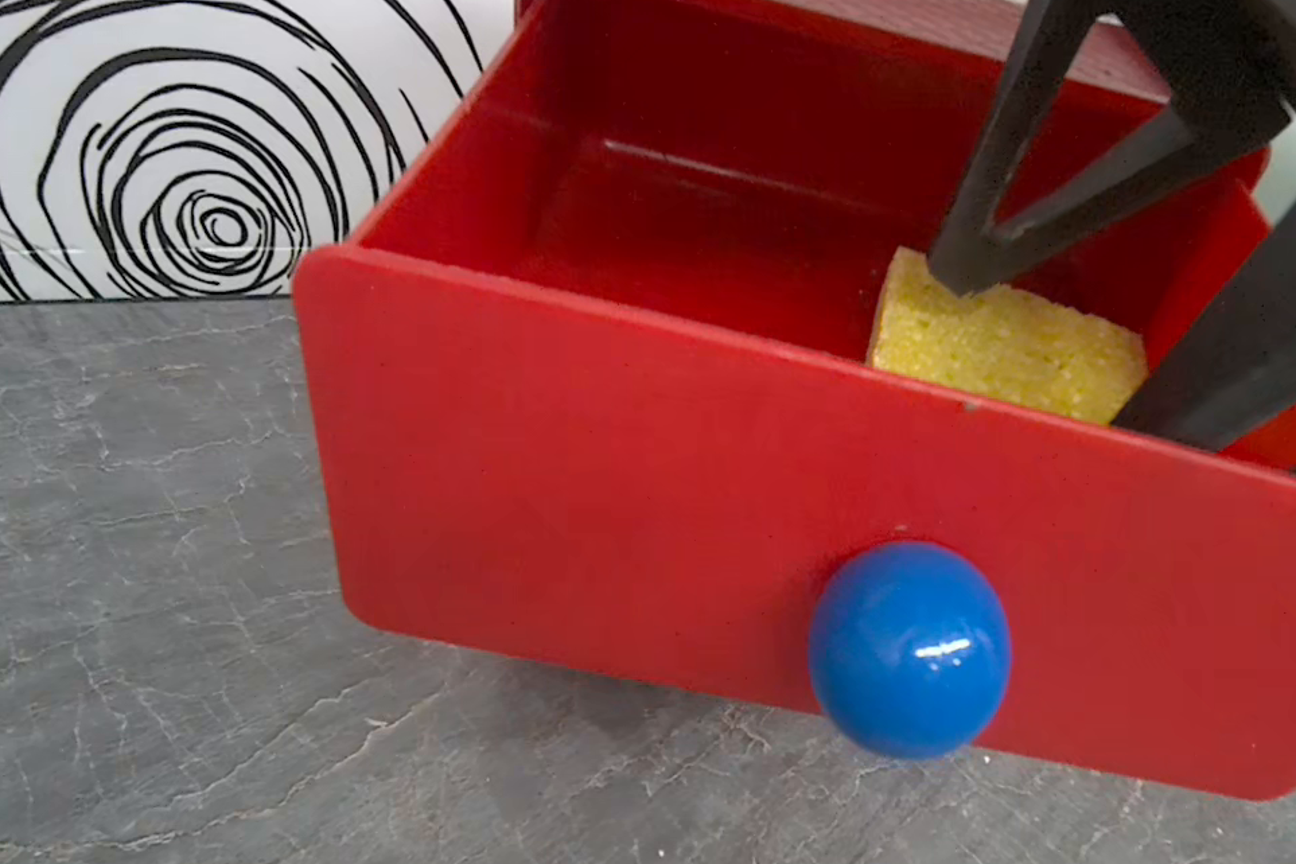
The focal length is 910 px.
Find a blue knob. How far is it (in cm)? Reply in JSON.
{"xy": [913, 621], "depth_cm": 12.7}
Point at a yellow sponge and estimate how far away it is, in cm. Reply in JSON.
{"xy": [1012, 346], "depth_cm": 22.8}
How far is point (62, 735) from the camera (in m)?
0.28
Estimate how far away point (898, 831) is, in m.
0.33
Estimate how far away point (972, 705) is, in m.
0.13
